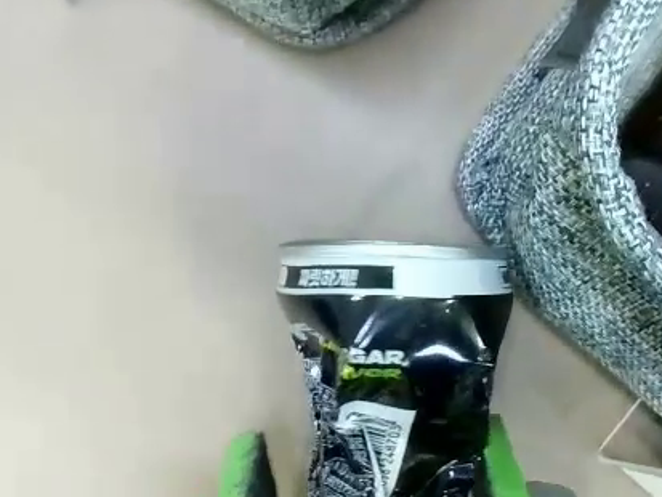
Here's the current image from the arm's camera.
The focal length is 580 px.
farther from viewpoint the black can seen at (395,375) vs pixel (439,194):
Pixel (439,194).
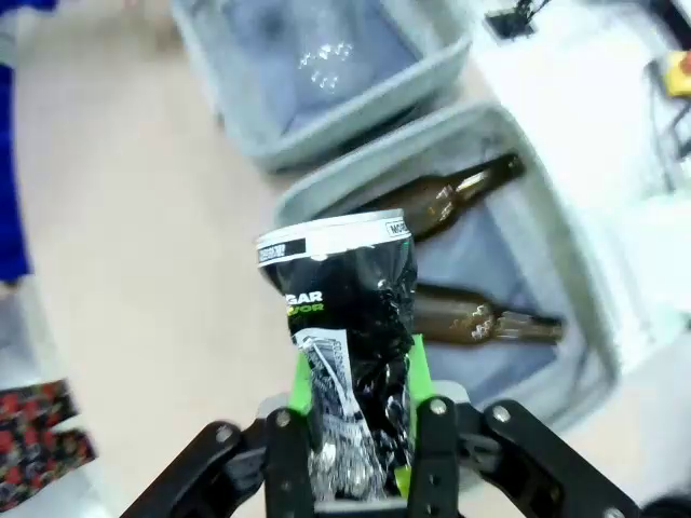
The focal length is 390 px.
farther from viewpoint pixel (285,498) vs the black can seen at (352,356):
The black can seen at (352,356).
